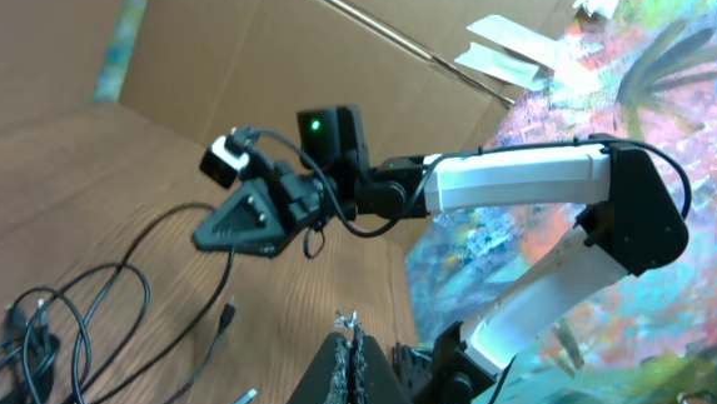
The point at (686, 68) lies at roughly 897 millimeters from the camera.
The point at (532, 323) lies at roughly 456 millimeters from the camera.
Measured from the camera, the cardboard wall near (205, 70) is 912 millimeters away.
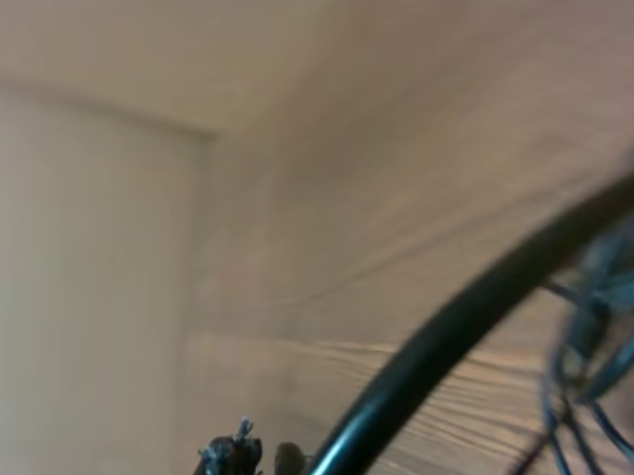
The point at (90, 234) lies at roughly 1014 millimeters from the camera.
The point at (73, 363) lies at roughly 961 millimeters from the camera.
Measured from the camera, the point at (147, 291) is 1042 millimeters away.
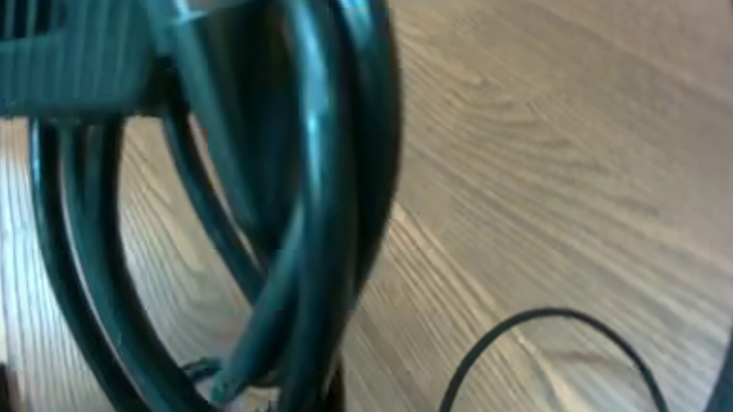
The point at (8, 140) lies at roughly 747 millimeters from the camera.
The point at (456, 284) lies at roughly 425 millimeters from the camera.
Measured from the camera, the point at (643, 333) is 366 millimeters away.
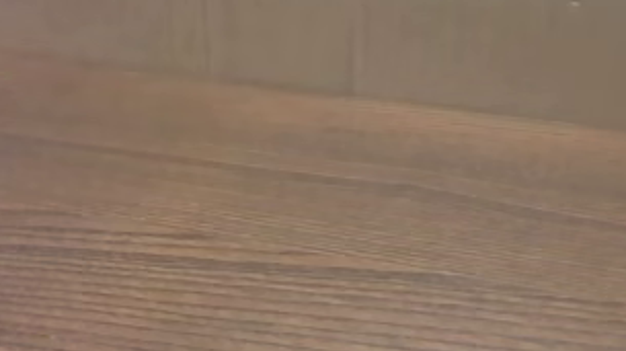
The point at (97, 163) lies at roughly 535 millimeters from the camera.
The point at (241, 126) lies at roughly 588 millimeters from the camera.
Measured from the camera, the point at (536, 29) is 564 millimeters away.
